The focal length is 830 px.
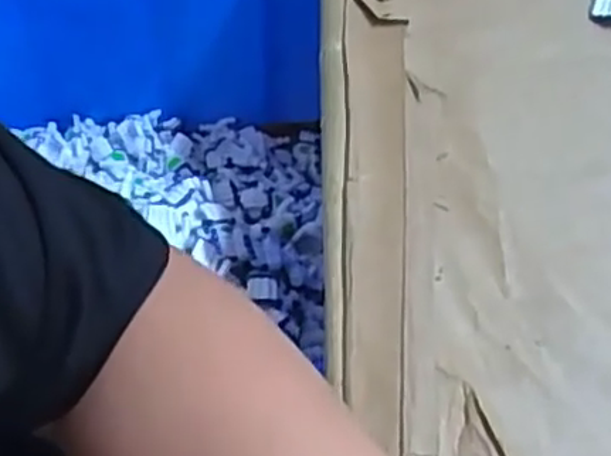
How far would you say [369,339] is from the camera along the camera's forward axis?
0.41 meters

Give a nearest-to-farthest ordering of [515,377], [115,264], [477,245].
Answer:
1. [115,264]
2. [515,377]
3. [477,245]

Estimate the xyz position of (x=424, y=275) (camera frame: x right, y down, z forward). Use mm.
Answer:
(60, 24, 431)

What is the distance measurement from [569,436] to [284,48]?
57.4 centimetres

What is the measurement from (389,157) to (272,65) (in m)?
0.44

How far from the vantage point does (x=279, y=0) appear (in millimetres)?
806

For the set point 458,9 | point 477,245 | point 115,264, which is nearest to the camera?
point 115,264

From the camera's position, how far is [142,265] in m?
0.32

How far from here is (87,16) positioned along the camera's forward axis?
0.85m

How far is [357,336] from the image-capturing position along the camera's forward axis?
1.368 ft

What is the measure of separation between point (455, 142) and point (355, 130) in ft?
0.19

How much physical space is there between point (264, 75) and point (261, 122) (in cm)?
6.9

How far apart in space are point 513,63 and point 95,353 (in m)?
0.34

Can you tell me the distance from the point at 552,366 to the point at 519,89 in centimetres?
18.4

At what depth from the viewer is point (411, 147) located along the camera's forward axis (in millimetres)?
480

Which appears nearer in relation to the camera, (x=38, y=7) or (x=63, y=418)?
(x=63, y=418)

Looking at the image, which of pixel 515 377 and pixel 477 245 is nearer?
pixel 515 377

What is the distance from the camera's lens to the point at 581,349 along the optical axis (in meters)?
0.41

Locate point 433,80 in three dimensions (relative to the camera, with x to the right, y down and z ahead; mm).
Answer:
(78, -90, 506)

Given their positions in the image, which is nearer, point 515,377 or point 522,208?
point 515,377

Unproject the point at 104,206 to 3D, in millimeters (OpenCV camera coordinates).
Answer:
(-79, -9, 326)

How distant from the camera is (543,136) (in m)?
0.49

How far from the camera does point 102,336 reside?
305mm
